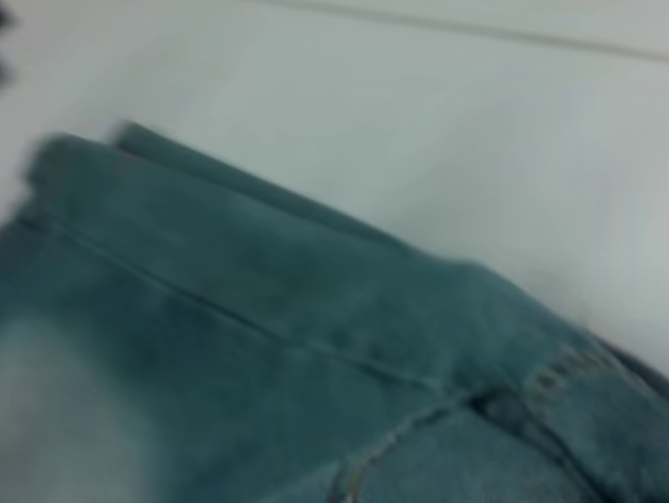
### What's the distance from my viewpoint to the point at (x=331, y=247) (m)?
0.440 m

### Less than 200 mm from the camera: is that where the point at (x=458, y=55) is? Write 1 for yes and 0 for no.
0

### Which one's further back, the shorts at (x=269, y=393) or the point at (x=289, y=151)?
The point at (x=289, y=151)

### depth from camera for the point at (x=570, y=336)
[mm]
351 mm

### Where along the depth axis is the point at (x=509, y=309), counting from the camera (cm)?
37.0 cm

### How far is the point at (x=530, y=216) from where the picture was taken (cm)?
40.4 cm

